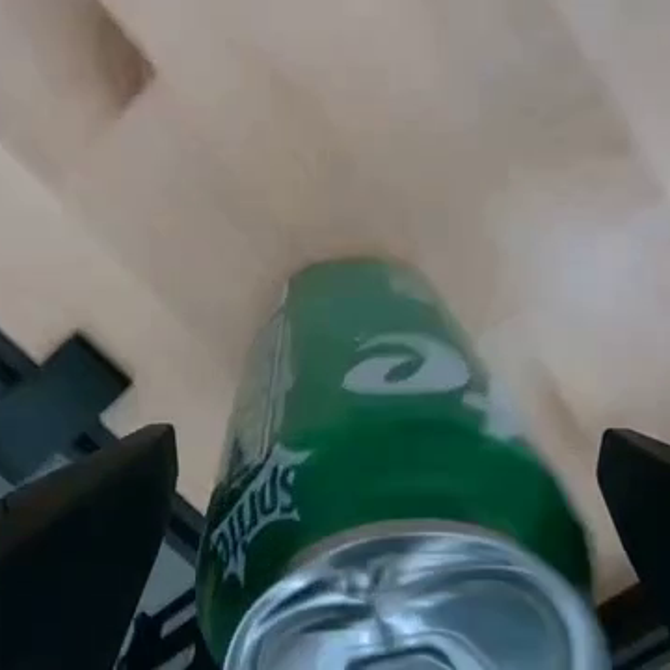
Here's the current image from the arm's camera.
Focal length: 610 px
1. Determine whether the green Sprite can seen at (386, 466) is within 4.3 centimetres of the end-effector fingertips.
yes
